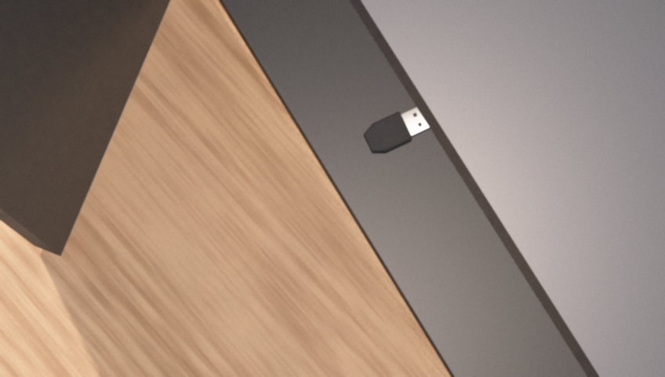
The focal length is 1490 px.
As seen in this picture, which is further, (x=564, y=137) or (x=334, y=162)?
(x=334, y=162)

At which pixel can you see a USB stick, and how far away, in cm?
(394, 130), 71.8 cm

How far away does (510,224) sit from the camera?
0.41 meters

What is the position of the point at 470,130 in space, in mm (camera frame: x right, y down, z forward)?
(38, -16, 409)

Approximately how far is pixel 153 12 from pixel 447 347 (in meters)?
0.21

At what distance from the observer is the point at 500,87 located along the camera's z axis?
41.2cm

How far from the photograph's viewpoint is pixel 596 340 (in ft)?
1.31

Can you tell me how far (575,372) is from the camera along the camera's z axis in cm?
70.6

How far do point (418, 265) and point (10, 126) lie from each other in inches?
9.16

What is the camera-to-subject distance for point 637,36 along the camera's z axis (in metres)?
0.41

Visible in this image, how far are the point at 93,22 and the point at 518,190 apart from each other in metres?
0.27

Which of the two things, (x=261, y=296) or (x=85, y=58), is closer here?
(x=85, y=58)

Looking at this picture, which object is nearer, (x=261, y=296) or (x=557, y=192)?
(x=557, y=192)

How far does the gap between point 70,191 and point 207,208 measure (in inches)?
2.89

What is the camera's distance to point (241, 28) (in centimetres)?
73.5

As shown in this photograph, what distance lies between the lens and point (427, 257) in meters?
0.71

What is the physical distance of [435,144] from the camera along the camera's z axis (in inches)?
28.55

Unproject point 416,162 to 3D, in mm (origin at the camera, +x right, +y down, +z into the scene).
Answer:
(41, -13, 724)
